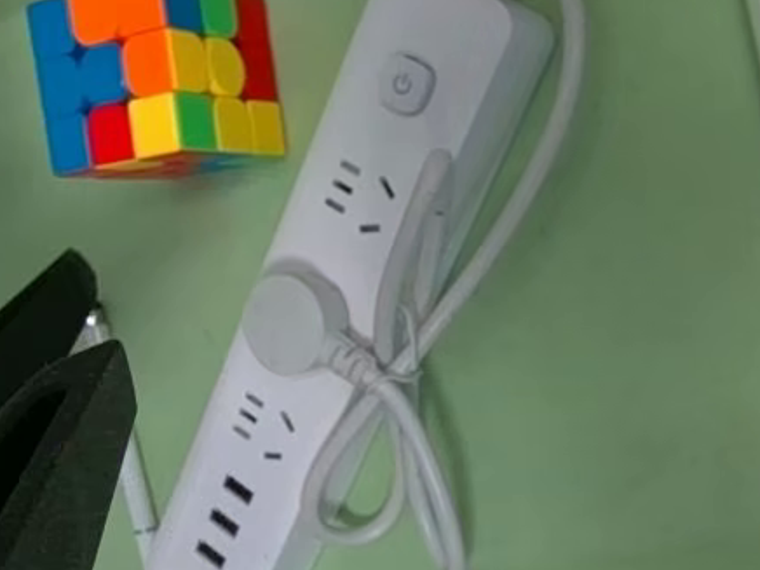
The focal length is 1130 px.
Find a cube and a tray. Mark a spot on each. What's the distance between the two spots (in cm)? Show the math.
Cube: pixel (152, 40), depth ≈ 34.4 cm
Tray: pixel (633, 389), depth ≈ 35.3 cm
Difference across the image ≈ 18.2 cm
Depth difference = 35.3 − 34.4 = 0.9 cm
Total distance = √(difference across the image² + depth difference²) = √(18.2² + 0.9²) = 18.2 cm
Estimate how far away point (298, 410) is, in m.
0.373
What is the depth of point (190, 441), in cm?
43.6
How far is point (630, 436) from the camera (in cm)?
35.6
